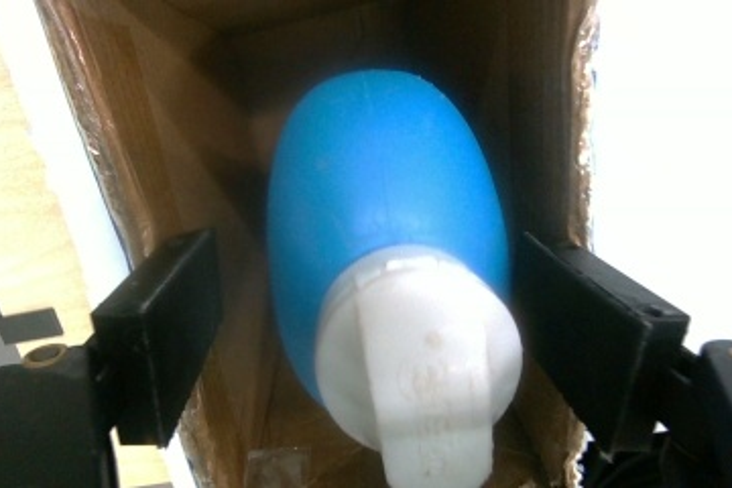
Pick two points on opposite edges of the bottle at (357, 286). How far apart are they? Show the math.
Real span ≈ 4.4 cm
Edge pixels: (273, 297), (507, 267)
Apparent span = √((507 − 273)² + (297 − 267)²) = 236 px
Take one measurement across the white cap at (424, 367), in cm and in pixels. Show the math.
Real span ≈ 2.8 cm
Edge pixels: (316, 367), (519, 367)
Apparent span = 519 − 316 = 203 px
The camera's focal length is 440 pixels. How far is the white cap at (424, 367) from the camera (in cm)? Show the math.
Depth = focal length × real span / apparent span = 440 × 2.8 / 203 = 6.1 cm
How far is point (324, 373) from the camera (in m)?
0.063
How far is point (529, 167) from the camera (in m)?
0.106
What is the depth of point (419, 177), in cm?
7.2
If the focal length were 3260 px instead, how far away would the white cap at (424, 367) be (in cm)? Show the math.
Depth = focal length × real span / apparent span = 3260 × 2.8 / 203 = 45.0 cm
